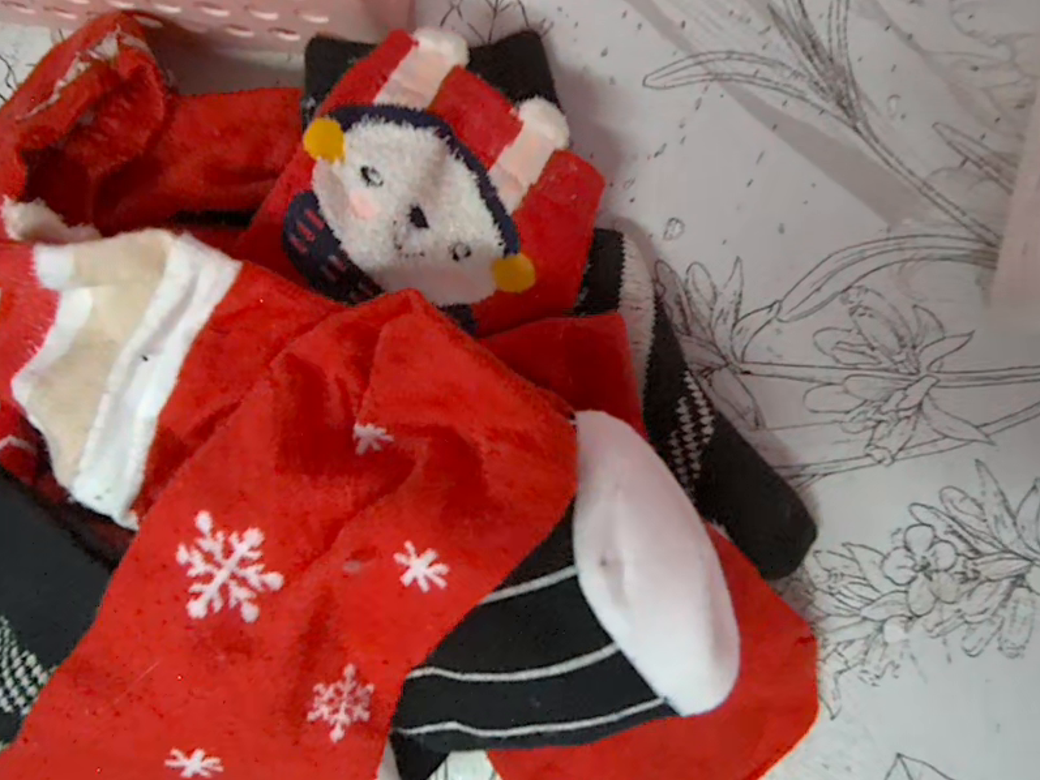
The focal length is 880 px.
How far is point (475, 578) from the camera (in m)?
0.183
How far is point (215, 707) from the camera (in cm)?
19.0
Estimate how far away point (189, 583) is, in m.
0.191
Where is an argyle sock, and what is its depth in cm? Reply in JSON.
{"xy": [740, 492], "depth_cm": 23.1}
